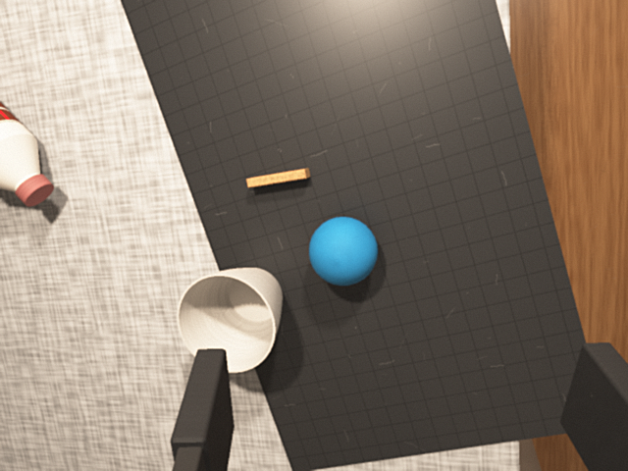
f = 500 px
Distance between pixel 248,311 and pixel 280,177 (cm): 13.6 cm
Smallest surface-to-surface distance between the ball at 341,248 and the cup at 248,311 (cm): 4.0 cm
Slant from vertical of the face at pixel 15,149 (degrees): 21 deg
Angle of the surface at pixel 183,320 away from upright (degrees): 9 deg
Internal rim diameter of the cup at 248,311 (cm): 8.2 cm
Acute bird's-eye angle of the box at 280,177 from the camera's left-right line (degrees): 10 deg
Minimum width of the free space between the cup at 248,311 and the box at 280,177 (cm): 7.1 cm
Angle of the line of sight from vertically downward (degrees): 18 deg
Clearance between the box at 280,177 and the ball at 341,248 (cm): 4.0 cm
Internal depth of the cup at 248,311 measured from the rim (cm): 7.0 cm
